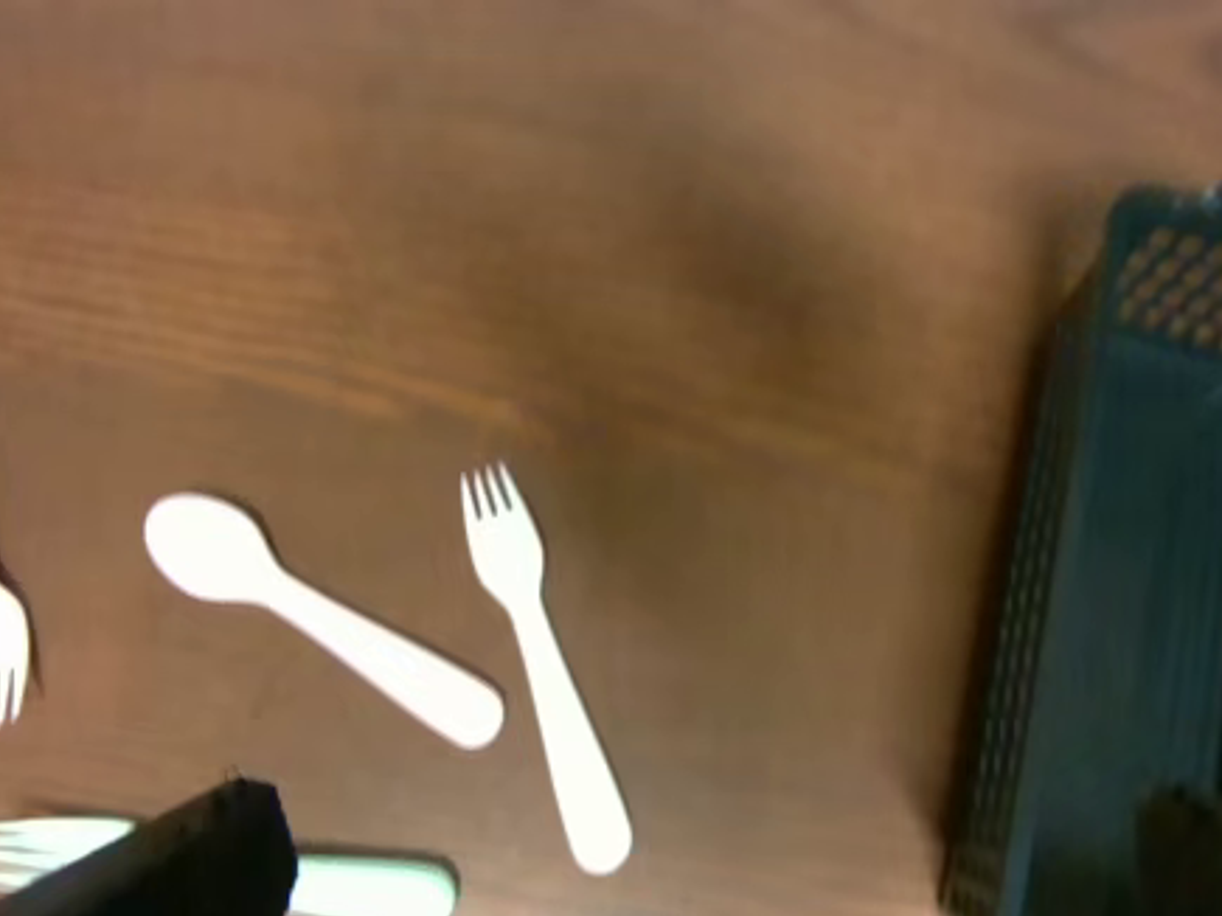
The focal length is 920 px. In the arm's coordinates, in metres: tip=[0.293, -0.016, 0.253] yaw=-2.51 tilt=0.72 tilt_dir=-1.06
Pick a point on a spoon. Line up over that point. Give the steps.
Spoon: pixel (206, 543)
Where the gripper would land: (625, 770)
Gap right in the picture ≈ -0.165 m
Gap up in the picture ≈ 0.082 m
Picture right, in the arm's axes = (cos(yaw), sin(yaw)) = (cos(-2.51), sin(-2.51)) = (-0.807, -0.590)
Picture up, in the arm's axes = (-sin(yaw), cos(yaw)) = (0.590, -0.807)
Move = gap right × picture right + gap up × picture up = -0.165 × (-0.807, -0.590) + 0.082 × (0.590, -0.807) = (0.182, 0.031) m
Goal = tip + move = (0.293, -0.016) + (0.182, 0.031) = (0.475, 0.015) m
Distance to move = √(0.182² + 0.031²) = 0.185 m
Already lined up (within 0.02 m)? 0.185 ≥ 0.02, so no
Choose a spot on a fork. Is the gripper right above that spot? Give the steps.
Fork: pixel (501, 524)
Where the gripper would land: (625, 770)
Gap right in the picture ≈ -0.053 m
Gap up in the picture ≈ 0.094 m
Picture right, in the arm's axes = (cos(yaw), sin(yaw)) = (cos(-2.51), sin(-2.51)) = (-0.807, -0.590)
Picture up, in the arm's axes = (-sin(yaw), cos(yaw)) = (0.590, -0.807)
Move = gap right × picture right + gap up × picture up = -0.053 × (-0.807, -0.590) + 0.094 × (0.590, -0.807) = (0.098, -0.045) m
Goal = tip + move = (0.293, -0.016) + (0.098, -0.045) = (0.391, -0.061) m
Distance to move = √(0.098² + (-0.045)²) = 0.108 m
Lined up (within 0.02 m)? 0.108 ≥ 0.02, so no
